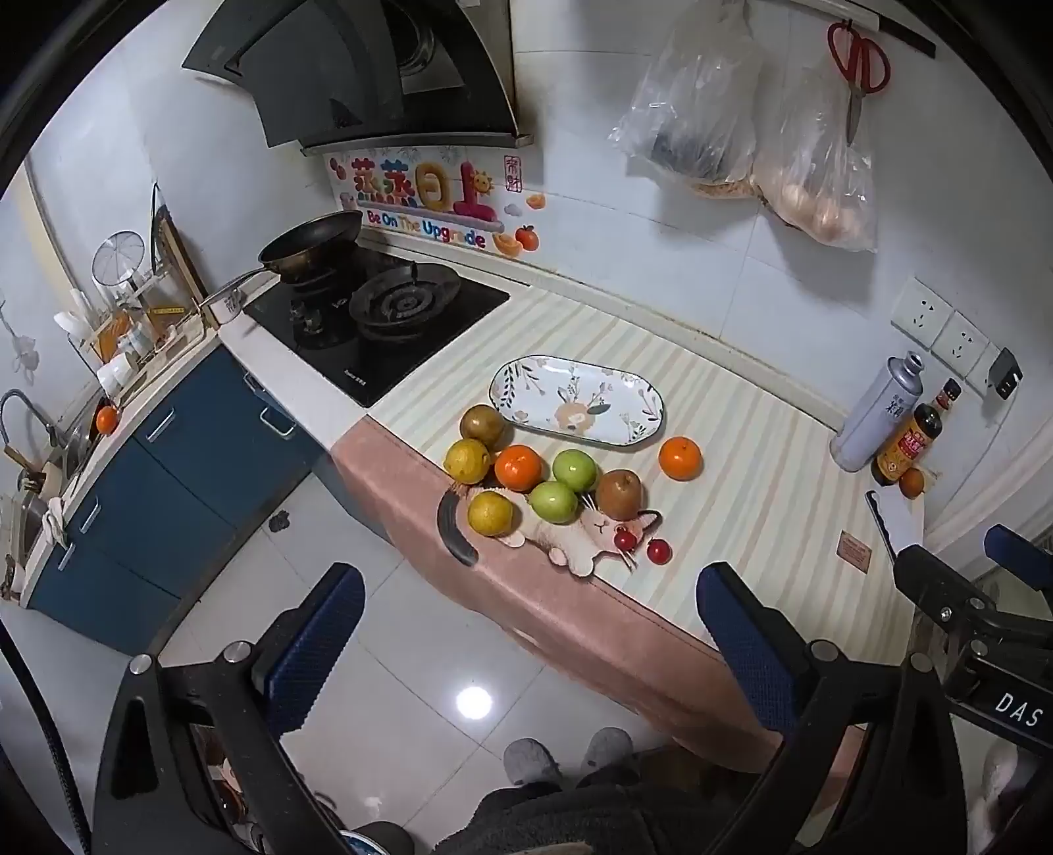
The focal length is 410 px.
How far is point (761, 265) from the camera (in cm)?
52.9
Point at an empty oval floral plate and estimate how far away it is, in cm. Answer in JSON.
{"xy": [578, 402], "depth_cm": 65.6}
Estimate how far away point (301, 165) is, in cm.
89.1
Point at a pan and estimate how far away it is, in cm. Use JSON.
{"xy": [316, 247], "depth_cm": 80.6}
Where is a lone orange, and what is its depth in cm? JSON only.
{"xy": [680, 459], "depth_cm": 54.5}
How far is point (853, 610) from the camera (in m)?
0.423
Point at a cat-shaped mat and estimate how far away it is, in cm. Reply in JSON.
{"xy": [586, 537], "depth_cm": 52.7}
